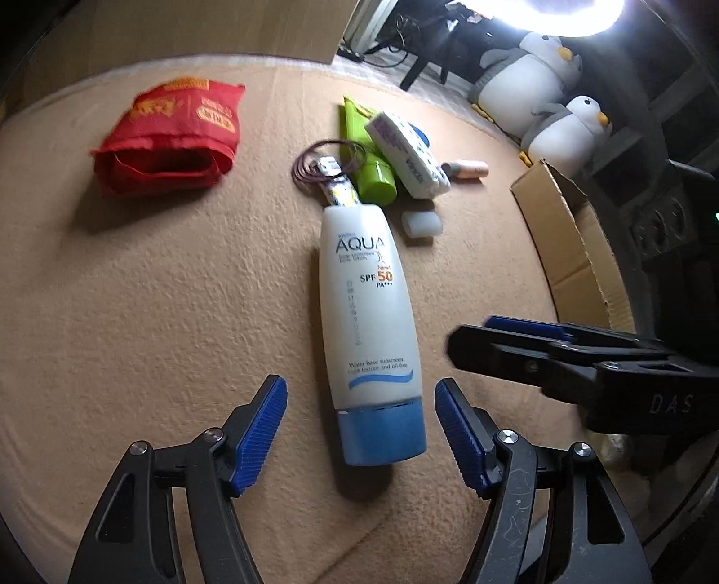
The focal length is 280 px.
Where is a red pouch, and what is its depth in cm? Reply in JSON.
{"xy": [169, 139], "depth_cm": 11.3}
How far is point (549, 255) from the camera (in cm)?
26.1
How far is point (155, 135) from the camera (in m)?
0.106
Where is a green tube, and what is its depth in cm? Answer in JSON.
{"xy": [366, 157], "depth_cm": 18.4}
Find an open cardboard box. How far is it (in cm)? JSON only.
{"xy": [571, 252], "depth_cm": 23.1}
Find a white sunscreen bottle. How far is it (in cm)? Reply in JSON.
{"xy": [366, 324], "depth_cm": 12.3}
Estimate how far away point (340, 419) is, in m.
0.122
